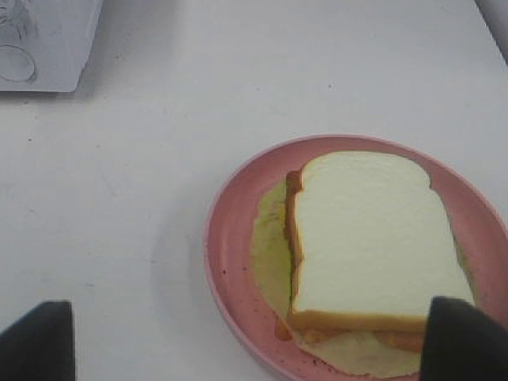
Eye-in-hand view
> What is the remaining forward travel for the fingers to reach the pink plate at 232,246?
around 27.8 cm
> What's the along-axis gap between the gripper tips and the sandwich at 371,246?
around 23.5 cm
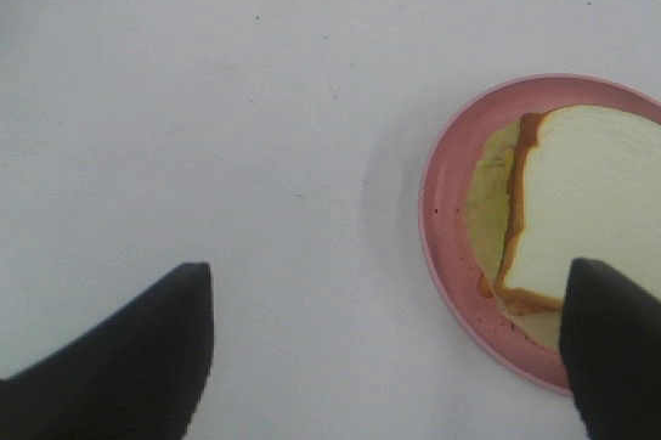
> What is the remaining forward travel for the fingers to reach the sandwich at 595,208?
around 21.3 cm
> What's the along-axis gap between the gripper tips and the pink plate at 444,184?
around 26.4 cm
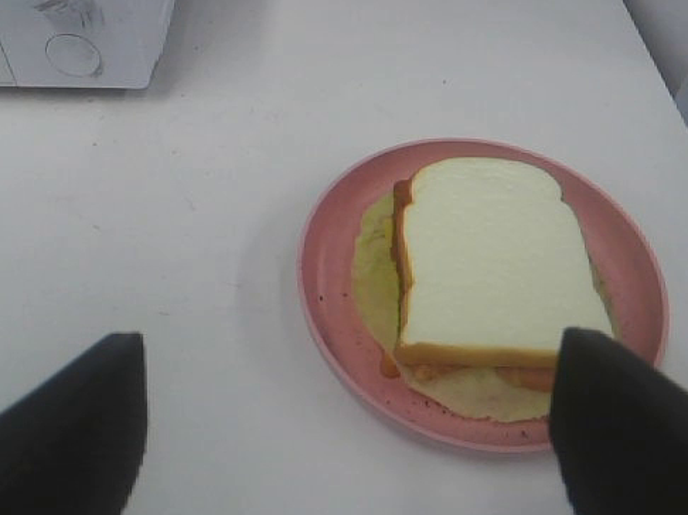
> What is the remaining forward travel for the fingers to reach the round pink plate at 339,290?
around 26.8 cm
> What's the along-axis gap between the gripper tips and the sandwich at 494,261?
around 23.9 cm
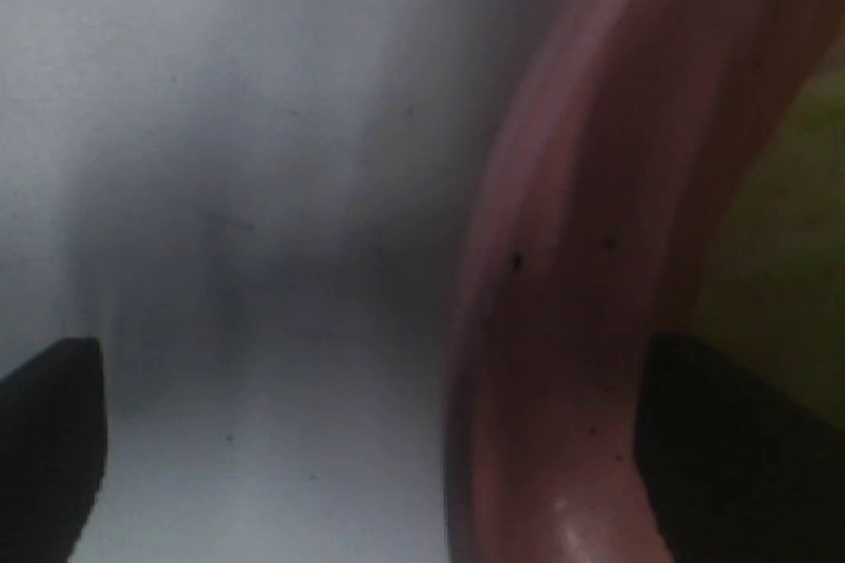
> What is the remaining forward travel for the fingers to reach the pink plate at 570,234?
around 0.7 cm
